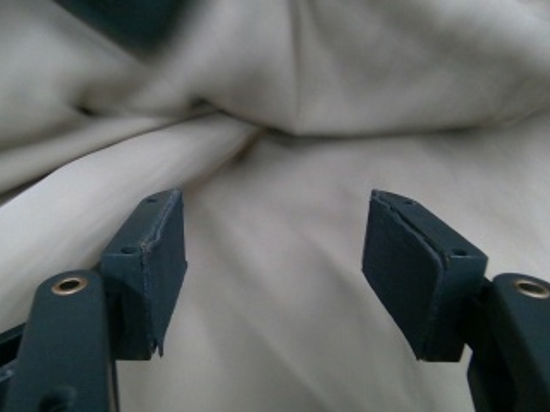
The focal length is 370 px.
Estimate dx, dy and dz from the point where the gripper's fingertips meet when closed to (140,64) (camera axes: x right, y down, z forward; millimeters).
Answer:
(-57, -67, 42)

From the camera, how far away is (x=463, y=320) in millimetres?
71

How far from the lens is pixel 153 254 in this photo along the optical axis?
0.244ft

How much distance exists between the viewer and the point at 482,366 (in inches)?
2.66

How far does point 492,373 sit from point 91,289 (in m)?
0.070

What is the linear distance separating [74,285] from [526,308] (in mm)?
75

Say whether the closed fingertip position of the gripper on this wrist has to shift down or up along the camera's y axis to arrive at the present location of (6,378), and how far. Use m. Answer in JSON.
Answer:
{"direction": "down", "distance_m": 0.021}

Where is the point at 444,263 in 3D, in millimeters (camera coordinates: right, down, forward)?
(29, 10, 68)

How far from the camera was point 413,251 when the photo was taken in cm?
7.7

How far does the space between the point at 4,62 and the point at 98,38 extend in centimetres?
4.2

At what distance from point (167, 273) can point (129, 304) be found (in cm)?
1.4

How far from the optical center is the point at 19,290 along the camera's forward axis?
0.322ft

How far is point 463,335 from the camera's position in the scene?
0.072 meters

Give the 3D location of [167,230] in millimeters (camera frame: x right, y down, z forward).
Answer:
(-25, 6, 84)

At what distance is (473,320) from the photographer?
0.226 feet

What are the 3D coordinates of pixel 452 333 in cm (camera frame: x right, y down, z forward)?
(3.3, 2.4, 7.3)

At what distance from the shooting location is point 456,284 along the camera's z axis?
0.068 m

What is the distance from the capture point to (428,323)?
7.2cm

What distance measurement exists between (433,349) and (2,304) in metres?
0.106

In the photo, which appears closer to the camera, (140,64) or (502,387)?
(502,387)

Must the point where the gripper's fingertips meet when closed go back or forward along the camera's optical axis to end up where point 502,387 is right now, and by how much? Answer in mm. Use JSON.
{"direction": "back", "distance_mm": 50}

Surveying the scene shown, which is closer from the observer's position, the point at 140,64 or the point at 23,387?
the point at 23,387

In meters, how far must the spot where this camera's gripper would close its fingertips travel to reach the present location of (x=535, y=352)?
0.071
